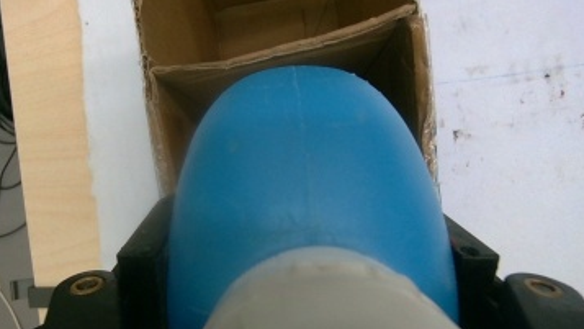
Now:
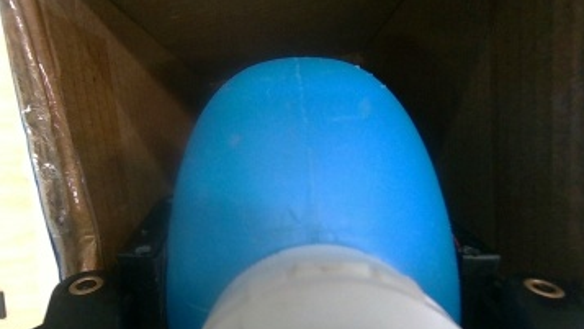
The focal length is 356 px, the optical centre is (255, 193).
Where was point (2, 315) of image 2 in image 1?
hidden
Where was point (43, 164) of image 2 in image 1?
[155, 188]
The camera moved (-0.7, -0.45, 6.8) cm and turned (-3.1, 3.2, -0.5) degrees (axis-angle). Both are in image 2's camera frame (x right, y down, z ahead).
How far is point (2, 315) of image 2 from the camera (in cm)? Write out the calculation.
Same point in image 1: hidden, so can't triangulate
Depth ≈ 27.1 cm
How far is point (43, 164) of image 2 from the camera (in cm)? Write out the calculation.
Same point in image 1: (155, 188)
Lens distortion: small
Corrected for the turn = (155, 188) rotated by (3.1, -3.2, 0.5) degrees = (133, 167)
Parallax in x = 133 - 43 = 90 px
Pixels from centre = 133 - 255 = -122 px
Depth = (focal length * move right - pixels from centre * move ahead) / parallax = (356 * (-0.7) - (-122) * 6.8) / 90 = (-249.2 - (-829.6)) / 90 = 580.4 / 90 = 6.4 cm
